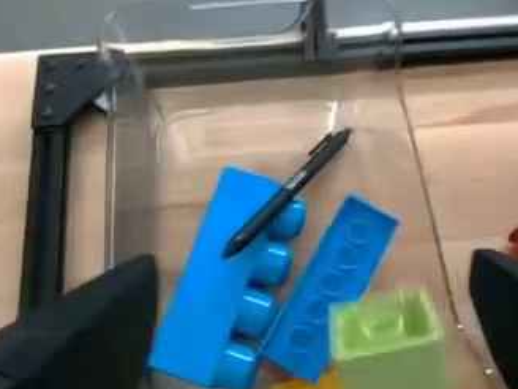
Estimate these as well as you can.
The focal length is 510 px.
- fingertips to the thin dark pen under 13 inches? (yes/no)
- Yes.
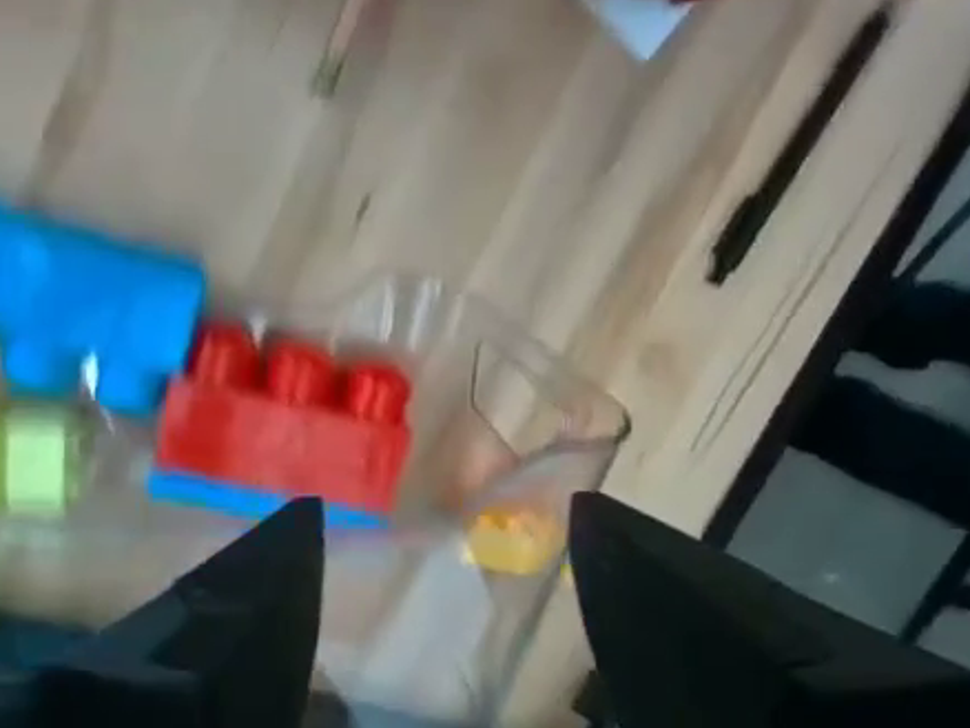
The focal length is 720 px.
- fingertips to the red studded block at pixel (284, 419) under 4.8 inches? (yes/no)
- No.
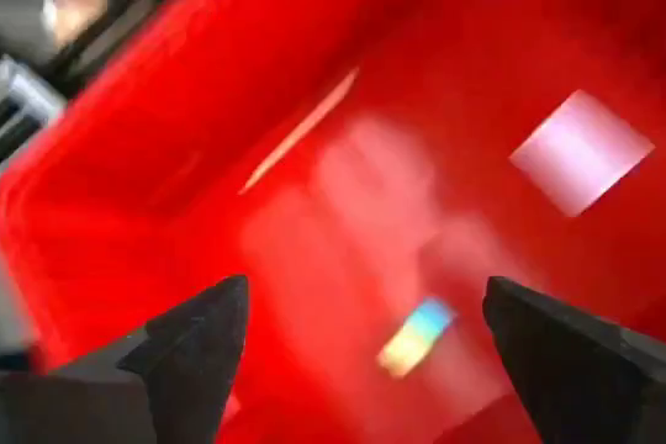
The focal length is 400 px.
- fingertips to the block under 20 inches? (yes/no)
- Yes.
